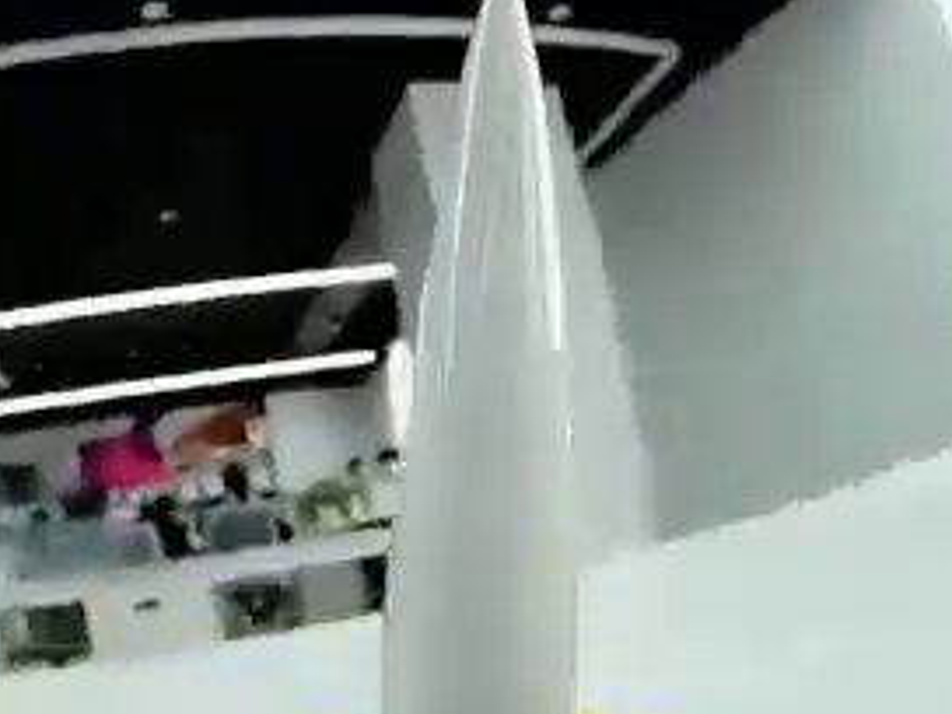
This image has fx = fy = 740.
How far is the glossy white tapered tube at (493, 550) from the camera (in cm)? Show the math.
Real size ~ 2.4 cm
Edge pixels: (392, 543), (584, 557)
Size in pixels = sqrt((584 - 392)**2 + (557 - 543)**2) = 193 px
Distance from the camera = focal length * real size / size in pixels = 740 * 2.4 / 193 = 9.2 cm
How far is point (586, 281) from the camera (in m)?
3.10
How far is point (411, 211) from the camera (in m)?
3.20
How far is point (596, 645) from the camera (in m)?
0.59
